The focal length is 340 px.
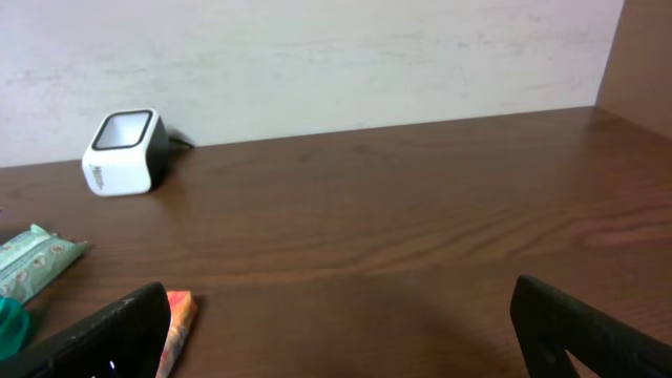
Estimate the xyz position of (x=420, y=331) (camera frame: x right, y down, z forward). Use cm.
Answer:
(6.8, 11.2, 26.5)

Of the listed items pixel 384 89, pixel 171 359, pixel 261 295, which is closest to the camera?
pixel 171 359

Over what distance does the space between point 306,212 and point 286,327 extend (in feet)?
0.519

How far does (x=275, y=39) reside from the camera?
1.747 feet

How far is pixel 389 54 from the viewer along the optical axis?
56.0cm

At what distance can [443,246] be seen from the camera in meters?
0.343

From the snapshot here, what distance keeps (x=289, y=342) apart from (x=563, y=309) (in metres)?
0.230

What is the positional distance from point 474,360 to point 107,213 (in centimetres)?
45.8

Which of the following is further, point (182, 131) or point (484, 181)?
point (182, 131)

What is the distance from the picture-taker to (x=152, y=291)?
0.088 meters

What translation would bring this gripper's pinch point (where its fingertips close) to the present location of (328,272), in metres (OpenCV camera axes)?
(-0.004, 0.047, 0.232)

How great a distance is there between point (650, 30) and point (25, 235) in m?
0.891

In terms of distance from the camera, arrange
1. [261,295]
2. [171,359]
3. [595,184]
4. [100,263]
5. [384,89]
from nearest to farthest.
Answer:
1. [171,359]
2. [261,295]
3. [100,263]
4. [595,184]
5. [384,89]

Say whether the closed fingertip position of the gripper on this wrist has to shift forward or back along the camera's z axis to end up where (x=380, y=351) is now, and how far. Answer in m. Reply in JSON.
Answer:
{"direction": "forward", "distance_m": 0.159}

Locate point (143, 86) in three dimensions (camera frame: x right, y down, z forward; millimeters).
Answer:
(-307, -163, 548)

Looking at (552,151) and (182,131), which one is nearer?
(552,151)

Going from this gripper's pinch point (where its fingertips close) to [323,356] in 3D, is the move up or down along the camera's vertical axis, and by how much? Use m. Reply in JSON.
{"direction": "down", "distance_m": 0.092}

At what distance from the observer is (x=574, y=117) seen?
23.41 inches

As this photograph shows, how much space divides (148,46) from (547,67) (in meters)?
0.666

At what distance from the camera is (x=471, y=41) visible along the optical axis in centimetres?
56.2

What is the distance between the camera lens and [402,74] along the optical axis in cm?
57.7

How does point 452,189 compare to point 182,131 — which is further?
point 182,131

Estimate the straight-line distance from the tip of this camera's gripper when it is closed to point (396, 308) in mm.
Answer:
208

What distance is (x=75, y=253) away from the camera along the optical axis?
36.2 centimetres

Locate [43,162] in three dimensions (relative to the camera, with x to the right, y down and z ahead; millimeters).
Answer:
(-513, -45, 598)

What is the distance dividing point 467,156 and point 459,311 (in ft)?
0.930

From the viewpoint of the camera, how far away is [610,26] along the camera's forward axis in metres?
0.571
